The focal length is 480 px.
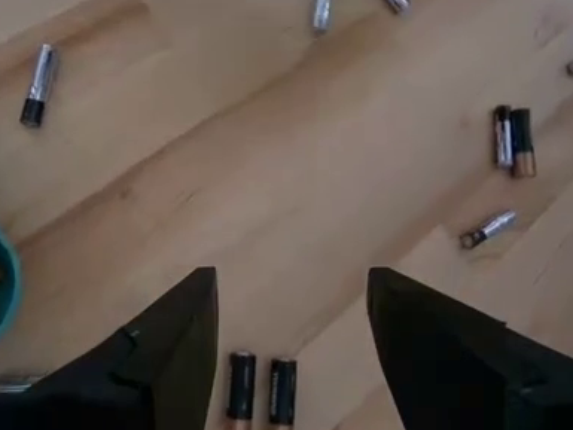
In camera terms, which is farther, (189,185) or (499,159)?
(499,159)

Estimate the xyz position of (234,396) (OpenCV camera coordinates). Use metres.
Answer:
(-0.028, 0.094, 0.251)

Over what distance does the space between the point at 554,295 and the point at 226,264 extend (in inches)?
9.27

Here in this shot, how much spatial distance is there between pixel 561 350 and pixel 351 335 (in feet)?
0.529

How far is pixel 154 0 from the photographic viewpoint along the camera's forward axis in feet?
0.896

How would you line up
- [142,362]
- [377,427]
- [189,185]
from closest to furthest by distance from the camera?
1. [142,362]
2. [189,185]
3. [377,427]

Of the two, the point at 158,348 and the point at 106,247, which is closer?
the point at 158,348

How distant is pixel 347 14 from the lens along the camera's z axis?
32.1cm

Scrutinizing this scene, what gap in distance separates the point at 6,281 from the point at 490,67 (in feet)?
1.123

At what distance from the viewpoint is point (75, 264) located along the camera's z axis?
0.239 metres

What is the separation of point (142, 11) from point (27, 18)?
0.062m

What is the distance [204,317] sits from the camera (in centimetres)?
8.5

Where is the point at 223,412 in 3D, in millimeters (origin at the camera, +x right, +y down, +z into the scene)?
(-34, 105, 255)

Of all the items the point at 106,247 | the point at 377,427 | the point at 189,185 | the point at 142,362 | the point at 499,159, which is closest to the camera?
the point at 142,362

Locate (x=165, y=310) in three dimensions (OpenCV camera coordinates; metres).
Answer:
(-0.021, 0.016, 0.081)

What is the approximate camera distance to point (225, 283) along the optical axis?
26.6 centimetres

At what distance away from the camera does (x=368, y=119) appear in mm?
315

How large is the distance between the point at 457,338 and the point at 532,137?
318 mm

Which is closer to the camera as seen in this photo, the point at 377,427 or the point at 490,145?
the point at 377,427

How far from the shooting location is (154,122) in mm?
263

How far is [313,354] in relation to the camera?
279mm

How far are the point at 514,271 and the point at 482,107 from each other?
116 mm

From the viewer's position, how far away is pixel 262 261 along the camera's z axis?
275 mm
